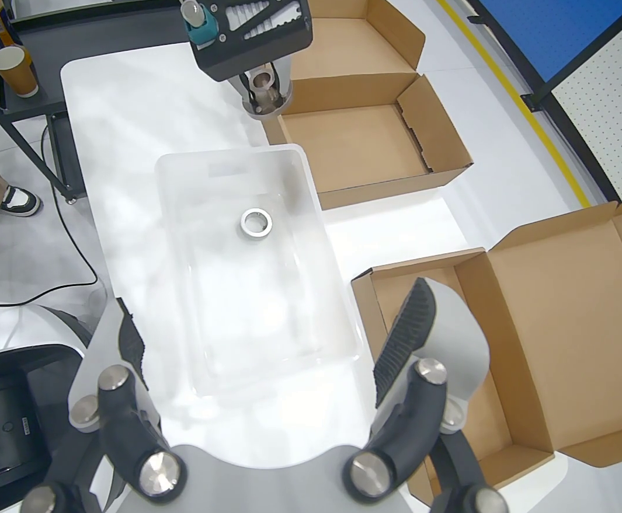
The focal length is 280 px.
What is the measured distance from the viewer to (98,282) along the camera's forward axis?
3.013ft

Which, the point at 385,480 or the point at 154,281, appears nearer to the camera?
the point at 385,480

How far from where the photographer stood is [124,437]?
0.058m

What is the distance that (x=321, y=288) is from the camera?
1.345ft

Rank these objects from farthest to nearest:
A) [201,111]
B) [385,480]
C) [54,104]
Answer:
[54,104] → [201,111] → [385,480]

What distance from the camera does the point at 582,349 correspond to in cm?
42.9

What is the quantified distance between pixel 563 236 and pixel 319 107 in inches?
18.02

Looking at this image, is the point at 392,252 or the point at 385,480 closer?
the point at 385,480

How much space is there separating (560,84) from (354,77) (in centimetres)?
164.4

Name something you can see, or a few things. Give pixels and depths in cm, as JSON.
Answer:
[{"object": "hub", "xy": [263, 83], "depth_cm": 30.0}, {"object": "paper cup", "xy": [16, 68], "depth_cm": 53.1}]

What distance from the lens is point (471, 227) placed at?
4.279 ft

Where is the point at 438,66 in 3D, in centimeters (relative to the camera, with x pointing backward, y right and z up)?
(-156.7, 68.7, 102.1)

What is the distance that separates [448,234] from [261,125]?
397mm

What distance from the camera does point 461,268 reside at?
0.510 meters

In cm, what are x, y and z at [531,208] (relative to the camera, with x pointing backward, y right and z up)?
(-144.9, 107.9, 22.9)

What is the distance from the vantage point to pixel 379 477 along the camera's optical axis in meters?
0.056

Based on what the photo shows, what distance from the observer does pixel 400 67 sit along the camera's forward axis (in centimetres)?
55.7

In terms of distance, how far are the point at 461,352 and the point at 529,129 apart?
2075 mm
